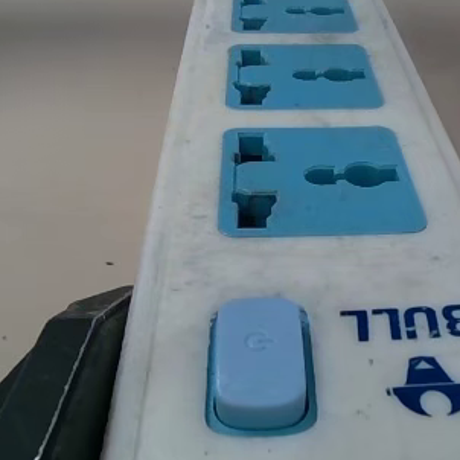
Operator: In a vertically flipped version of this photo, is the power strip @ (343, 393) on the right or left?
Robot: right
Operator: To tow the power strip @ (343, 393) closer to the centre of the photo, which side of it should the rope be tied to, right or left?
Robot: left
